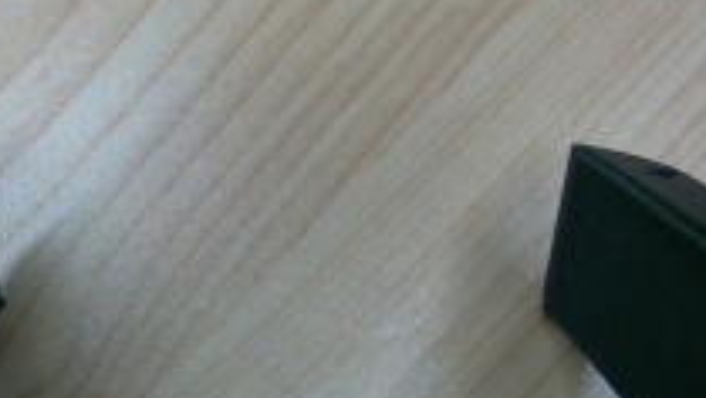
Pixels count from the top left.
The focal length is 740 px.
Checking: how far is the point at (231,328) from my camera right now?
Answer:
102 mm
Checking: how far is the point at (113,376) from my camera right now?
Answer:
97 mm
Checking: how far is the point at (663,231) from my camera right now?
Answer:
80 mm
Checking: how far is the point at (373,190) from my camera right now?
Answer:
113 mm
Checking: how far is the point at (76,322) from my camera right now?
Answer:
99 mm
